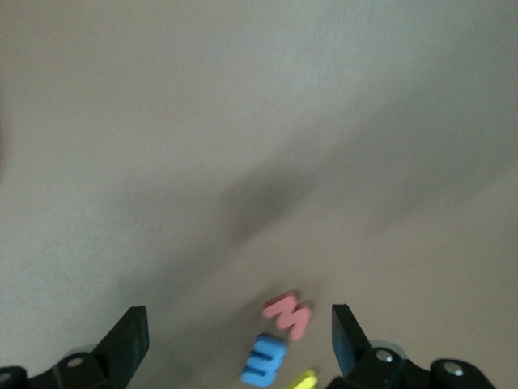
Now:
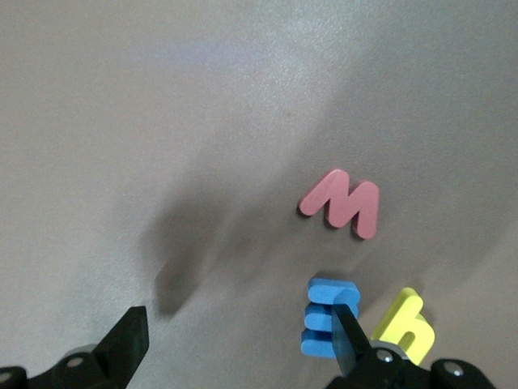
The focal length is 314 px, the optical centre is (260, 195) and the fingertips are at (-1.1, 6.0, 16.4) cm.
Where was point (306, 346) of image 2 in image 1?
[244, 376]
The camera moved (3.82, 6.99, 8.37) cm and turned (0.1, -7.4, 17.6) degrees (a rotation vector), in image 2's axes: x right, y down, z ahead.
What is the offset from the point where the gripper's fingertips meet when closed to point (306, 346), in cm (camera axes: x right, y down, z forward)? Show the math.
In image 1: (244, 376)
Lens distortion: small
With the camera's turn undone = (244, 376) rotated by (-0.1, 7.4, -17.6) degrees = (340, 369)
Shift in x = 340 - 306 = 34 px
Pixels from centre = 340 - 260 = 80 px
Depth = (focal length * move right - pixels from centre * move ahead) / shift = (314 * 3.82 - 80 * 8.37) / 34 = (1199.48 - 669.6) / 34 = 529.88 / 34 = 15.6 cm
Right of the camera = (x - centre x) * depth / focal length = (306 - 260) * 15.6 / 314 = 2.3 cm
Down from the camera = (y - centre y) * depth / focal length = (346 - 195) * 15.6 / 314 = 7.5 cm
From the fingertips = (right, down, depth) - fingertips = (2.3, 7.5, 15.6) - (-1.1, 6.0, 16.4) = (3.4, 1.5, -0.8) cm
Between the fingers? maybe
